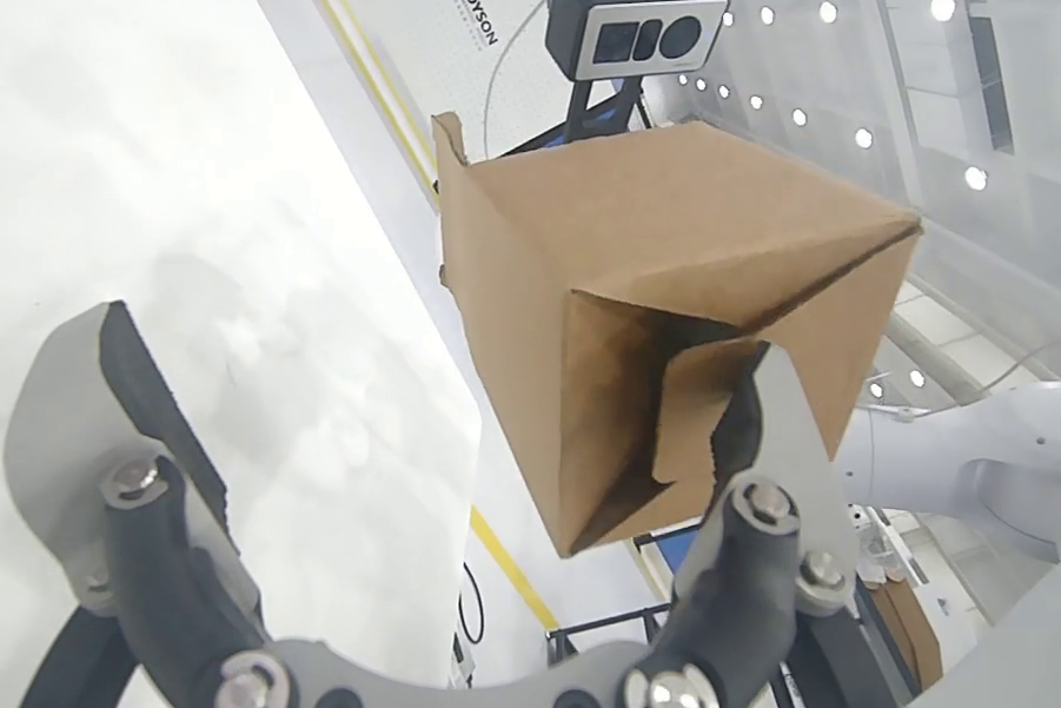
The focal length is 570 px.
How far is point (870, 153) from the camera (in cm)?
493.6
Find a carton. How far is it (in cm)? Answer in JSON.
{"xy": [677, 244], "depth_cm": 11.4}
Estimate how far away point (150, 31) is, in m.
0.386
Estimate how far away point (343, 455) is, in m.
0.421
